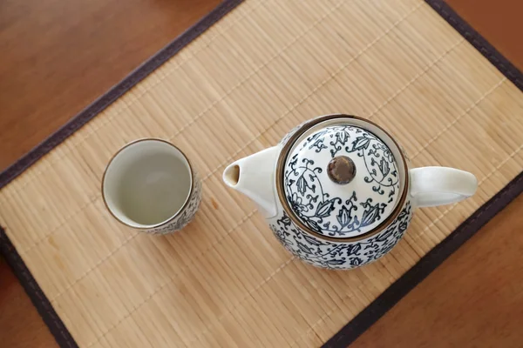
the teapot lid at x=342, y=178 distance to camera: 46 cm
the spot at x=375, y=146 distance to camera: 48 cm
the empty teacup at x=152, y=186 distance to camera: 64 cm
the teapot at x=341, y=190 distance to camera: 47 cm
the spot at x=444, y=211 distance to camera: 64 cm
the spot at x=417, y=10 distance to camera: 69 cm
